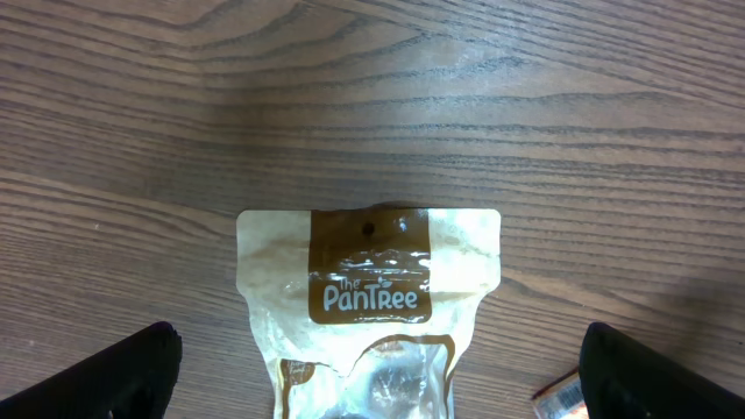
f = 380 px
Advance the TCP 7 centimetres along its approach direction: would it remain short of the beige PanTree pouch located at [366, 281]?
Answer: Yes
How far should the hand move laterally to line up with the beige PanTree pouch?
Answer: 0.4 centimetres left
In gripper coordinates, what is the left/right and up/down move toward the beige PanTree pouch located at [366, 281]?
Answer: 0.4 centimetres left, 5.8 centimetres down
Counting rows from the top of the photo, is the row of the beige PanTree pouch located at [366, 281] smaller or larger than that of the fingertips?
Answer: Smaller
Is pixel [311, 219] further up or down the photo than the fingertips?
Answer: Up
